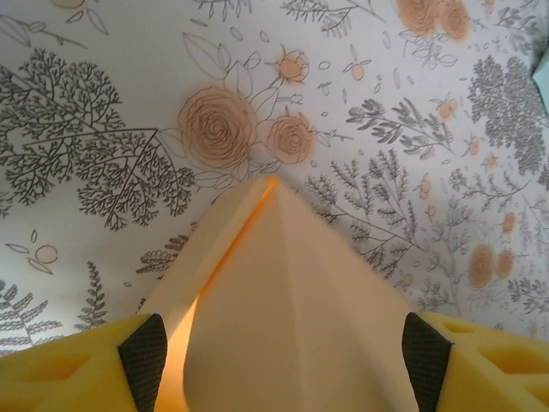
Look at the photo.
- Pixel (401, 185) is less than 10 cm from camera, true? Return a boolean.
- false
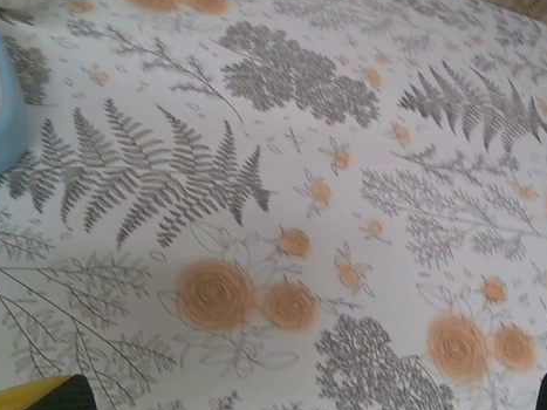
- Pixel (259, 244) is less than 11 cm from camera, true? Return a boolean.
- false
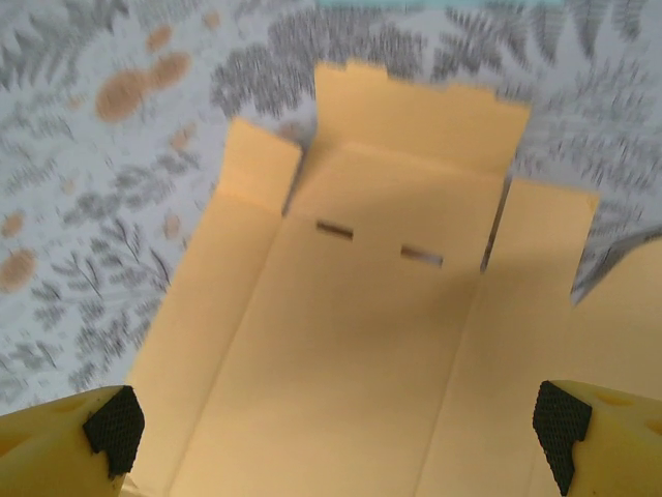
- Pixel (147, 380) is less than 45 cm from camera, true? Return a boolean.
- true
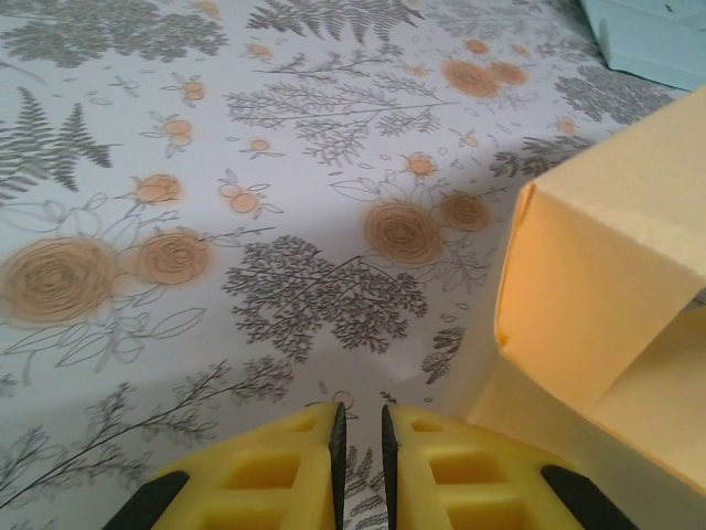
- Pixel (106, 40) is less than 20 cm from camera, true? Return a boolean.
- false
